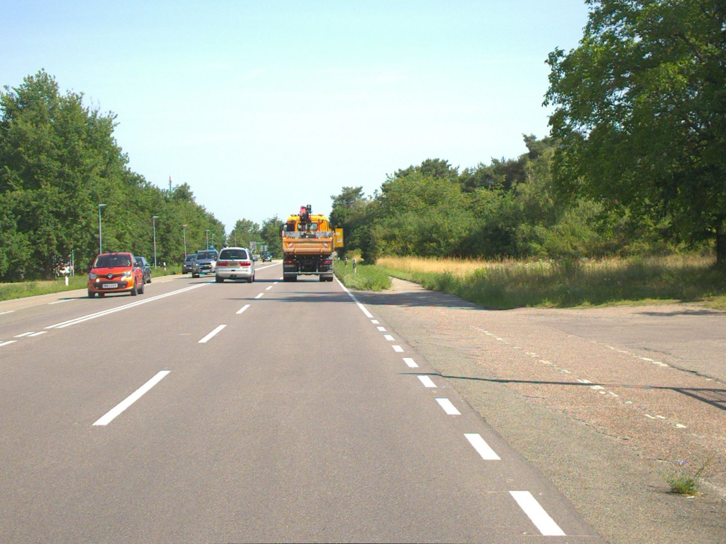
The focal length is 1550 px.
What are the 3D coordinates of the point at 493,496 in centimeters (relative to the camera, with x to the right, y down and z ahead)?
(81, 138, 963)

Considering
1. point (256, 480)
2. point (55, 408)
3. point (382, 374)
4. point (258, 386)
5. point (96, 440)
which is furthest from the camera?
point (382, 374)

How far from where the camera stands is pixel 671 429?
13.8m

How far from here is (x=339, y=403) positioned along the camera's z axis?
50.0 feet

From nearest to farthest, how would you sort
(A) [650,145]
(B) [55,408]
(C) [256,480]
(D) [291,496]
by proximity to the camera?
1. (D) [291,496]
2. (C) [256,480]
3. (B) [55,408]
4. (A) [650,145]

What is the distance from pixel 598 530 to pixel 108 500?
2947mm

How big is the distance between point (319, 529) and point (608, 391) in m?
9.49

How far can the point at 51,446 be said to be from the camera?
39.4 feet

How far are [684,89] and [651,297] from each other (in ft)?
19.0

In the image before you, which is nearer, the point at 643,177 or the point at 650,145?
the point at 650,145

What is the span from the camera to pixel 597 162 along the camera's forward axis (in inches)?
1788

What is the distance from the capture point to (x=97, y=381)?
17.7m

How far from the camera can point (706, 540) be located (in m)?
8.51

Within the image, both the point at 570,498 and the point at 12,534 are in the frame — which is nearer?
the point at 12,534

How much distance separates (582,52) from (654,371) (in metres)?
28.9

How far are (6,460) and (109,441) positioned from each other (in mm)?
1261

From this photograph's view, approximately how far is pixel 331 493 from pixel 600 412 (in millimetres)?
6171

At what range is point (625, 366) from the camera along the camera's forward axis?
2129cm

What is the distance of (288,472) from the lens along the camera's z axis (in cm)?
1061

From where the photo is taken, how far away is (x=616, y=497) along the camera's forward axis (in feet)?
32.4

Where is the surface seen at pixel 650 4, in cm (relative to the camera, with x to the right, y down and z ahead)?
(796, -738, 4321)

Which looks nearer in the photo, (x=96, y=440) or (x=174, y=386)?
(x=96, y=440)

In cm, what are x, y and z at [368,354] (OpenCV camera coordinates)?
(8, 116, 2213)
